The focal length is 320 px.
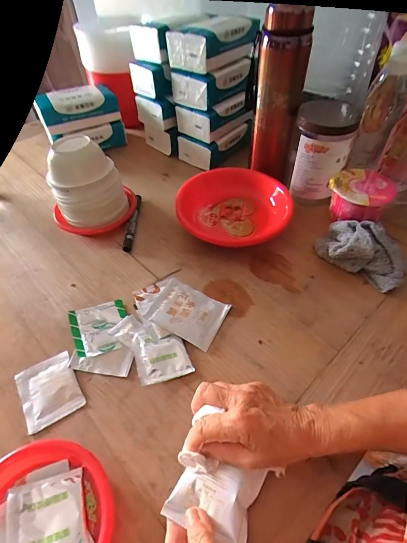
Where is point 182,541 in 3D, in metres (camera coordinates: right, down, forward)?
(-0.019, 0.235, 0.281)

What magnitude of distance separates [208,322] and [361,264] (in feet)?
0.800

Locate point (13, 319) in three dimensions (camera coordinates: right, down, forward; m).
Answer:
(-0.268, 0.068, 0.454)

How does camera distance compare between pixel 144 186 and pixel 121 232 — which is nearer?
pixel 121 232

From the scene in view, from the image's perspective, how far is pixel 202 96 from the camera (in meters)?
0.578

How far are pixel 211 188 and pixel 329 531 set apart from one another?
1.572 ft

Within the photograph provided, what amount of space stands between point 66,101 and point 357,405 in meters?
0.714

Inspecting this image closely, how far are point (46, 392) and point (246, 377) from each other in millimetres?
240

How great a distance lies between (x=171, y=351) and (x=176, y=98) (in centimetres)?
48.0

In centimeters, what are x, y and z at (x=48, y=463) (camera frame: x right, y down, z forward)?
(-16.2, 20.0, 33.6)

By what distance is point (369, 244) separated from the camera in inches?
18.66

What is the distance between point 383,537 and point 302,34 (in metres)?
0.604

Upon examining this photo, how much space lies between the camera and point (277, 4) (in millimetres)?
455

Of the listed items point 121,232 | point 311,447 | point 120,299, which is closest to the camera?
point 311,447

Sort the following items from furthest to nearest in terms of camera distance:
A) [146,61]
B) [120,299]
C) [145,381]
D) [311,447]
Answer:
[146,61], [120,299], [145,381], [311,447]

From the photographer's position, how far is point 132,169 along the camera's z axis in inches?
26.88

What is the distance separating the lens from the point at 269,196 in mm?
568

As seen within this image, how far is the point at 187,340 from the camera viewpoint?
0.420 metres

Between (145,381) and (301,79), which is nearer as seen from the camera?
(145,381)

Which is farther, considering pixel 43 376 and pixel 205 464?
pixel 43 376

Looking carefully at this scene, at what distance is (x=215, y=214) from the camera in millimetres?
566

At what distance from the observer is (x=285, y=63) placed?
47.6 cm

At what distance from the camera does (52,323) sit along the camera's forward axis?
44.8cm
